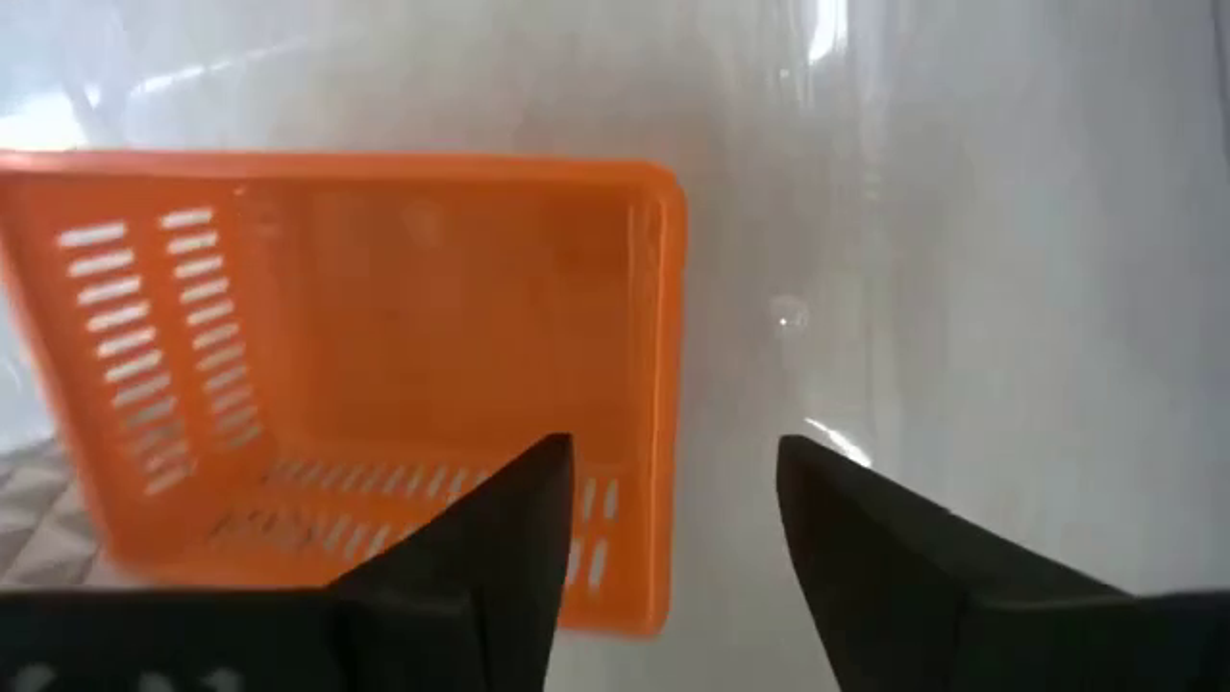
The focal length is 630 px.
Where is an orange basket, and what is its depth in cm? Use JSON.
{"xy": [366, 366], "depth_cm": 20.9}
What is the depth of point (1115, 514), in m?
0.193
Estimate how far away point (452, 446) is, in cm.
21.6
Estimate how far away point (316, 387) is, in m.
0.214
